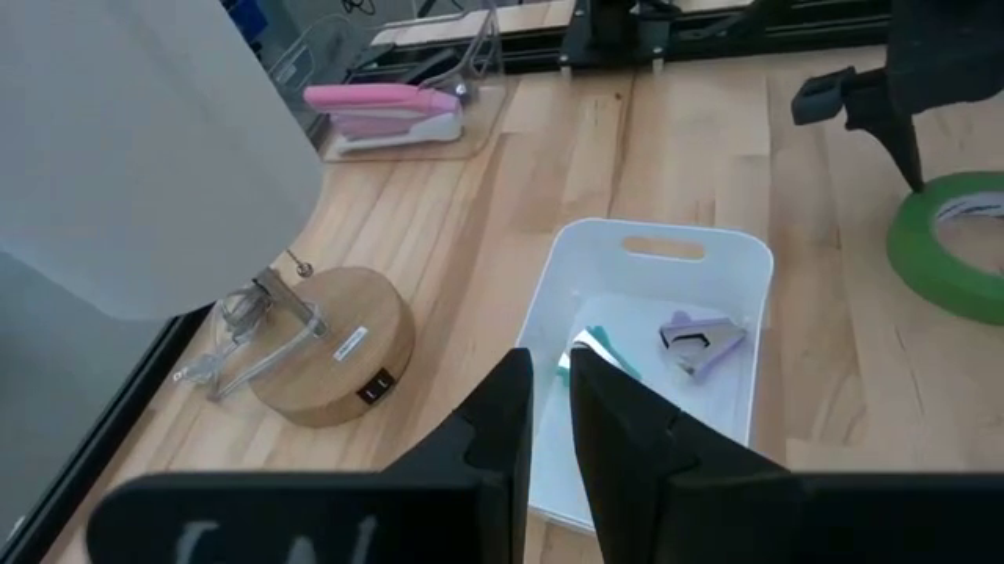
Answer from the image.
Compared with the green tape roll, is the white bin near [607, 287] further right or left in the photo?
left
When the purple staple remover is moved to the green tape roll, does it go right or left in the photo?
right
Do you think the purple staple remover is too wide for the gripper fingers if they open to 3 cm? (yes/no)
yes
